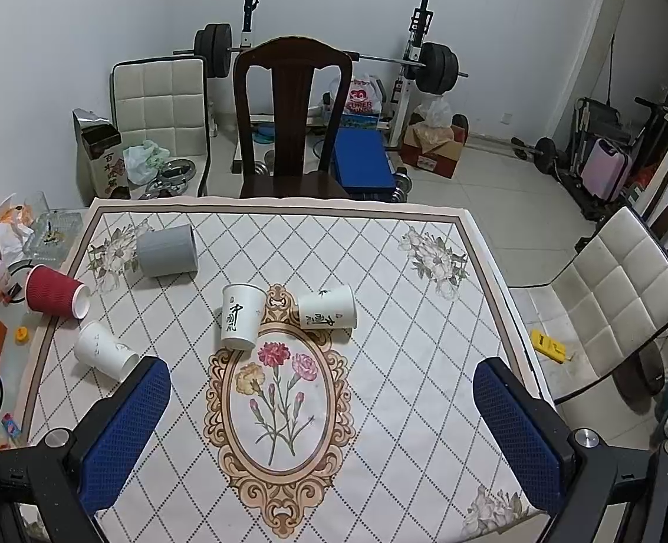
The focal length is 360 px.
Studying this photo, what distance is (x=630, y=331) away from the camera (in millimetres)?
826

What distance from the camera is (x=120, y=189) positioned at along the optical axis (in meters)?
1.12

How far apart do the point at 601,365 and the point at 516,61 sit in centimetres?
231.1

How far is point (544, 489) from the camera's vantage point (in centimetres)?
6.4

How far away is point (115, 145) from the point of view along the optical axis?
3.250ft

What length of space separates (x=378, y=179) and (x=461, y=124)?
1036 millimetres

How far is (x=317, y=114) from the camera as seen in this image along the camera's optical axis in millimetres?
2154

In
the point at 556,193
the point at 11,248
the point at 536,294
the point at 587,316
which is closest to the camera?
the point at 11,248

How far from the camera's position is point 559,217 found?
2.28 m

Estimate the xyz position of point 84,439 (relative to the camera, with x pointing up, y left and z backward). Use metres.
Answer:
(-0.040, 0.058, -0.064)

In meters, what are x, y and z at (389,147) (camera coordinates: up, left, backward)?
(0.830, -0.376, -2.322)

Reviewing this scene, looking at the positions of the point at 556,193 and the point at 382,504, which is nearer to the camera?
the point at 382,504

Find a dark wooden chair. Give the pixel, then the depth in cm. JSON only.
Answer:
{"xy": [292, 115], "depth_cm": 125.4}

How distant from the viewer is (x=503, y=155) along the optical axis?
2.72m

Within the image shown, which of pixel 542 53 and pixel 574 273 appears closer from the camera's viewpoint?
pixel 574 273

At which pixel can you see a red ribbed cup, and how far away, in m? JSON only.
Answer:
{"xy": [55, 298], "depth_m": 0.483}

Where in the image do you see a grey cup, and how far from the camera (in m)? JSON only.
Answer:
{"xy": [167, 250], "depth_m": 0.575}

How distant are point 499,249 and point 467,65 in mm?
1377

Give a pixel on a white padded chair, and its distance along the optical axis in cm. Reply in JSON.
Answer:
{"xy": [614, 303], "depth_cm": 90.0}

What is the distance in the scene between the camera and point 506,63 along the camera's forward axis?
217.5 cm

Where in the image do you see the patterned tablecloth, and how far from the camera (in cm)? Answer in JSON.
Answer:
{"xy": [384, 386], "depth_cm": 55.2}

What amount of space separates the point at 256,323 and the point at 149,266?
0.728 ft

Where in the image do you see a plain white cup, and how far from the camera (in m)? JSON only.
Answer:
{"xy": [105, 351], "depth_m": 0.452}
